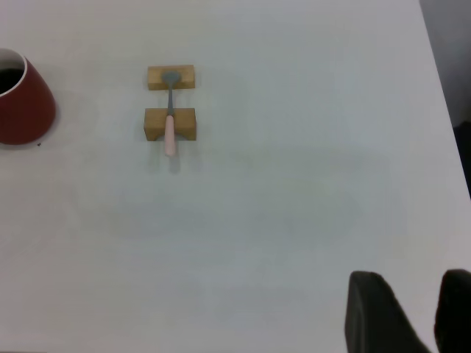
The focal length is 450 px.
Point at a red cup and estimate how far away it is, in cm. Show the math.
Pixel: (23, 103)
Edges: (28, 59), (28, 143)
Size in the image = 143 - 59 = 84 px
True size ≈ 9.9 cm
Distance = focal length × true size / size in the image = 450 × 9.9 / 84 = 53.0 cm
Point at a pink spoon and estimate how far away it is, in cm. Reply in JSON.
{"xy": [170, 118], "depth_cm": 53.4}
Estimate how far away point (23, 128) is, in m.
0.53
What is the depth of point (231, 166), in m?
0.54
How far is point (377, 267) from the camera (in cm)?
48.3
